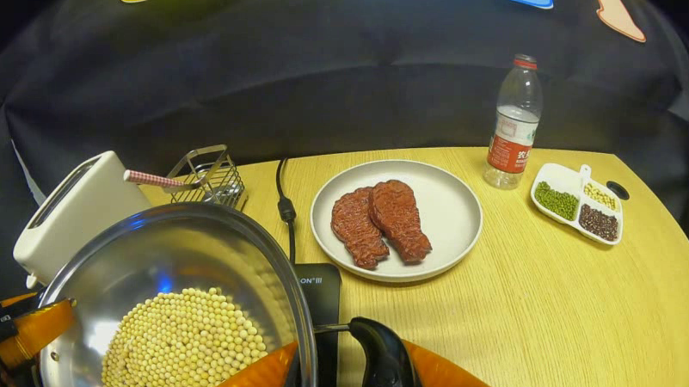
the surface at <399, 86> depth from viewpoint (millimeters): 425
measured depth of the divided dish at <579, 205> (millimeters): 301
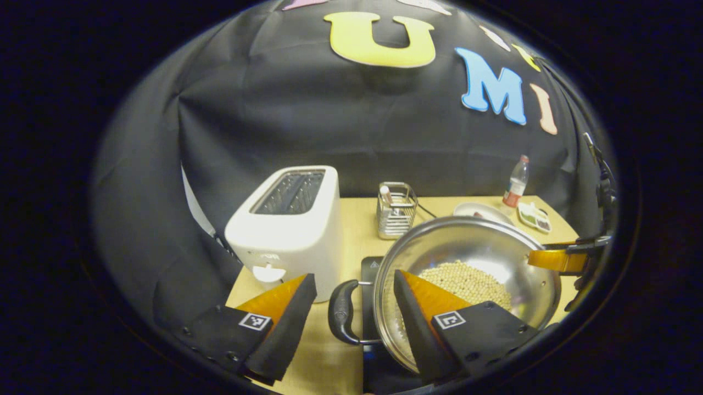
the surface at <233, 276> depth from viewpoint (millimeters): 377
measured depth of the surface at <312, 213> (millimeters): 211
